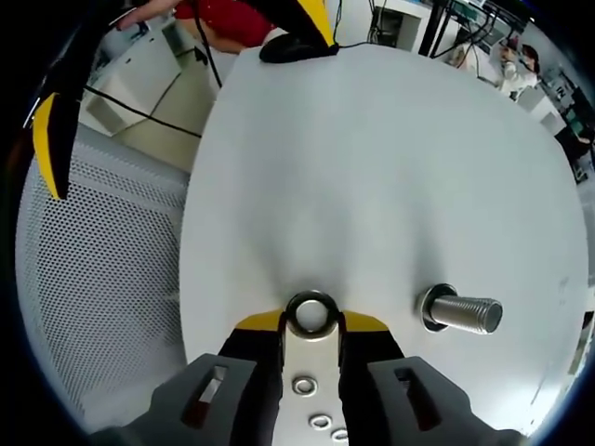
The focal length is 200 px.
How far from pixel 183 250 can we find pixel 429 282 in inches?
7.88

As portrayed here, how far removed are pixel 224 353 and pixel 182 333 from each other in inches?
4.21

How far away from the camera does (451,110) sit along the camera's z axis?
16.9 centimetres

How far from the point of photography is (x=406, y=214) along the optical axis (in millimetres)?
140

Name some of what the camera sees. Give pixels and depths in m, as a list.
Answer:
- threaded bolt (460, 313): 0.075 m
- metal washer (311, 315): 0.126 m

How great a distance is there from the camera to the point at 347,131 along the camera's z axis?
0.162 meters

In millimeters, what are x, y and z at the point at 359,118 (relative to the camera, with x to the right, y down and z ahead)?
(53, -105, 165)

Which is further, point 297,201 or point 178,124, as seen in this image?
point 178,124

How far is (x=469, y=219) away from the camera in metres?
0.135

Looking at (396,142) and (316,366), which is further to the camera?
(396,142)

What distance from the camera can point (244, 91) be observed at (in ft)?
0.618

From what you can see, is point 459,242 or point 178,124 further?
point 178,124

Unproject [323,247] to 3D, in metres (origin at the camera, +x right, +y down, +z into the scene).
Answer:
(0.013, 0.014, 0.138)

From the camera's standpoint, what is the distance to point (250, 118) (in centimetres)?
17.4

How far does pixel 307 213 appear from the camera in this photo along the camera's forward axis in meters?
0.145

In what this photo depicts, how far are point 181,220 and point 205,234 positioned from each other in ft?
0.151

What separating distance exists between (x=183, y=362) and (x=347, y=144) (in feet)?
0.830

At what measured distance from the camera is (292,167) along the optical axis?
15.5 cm
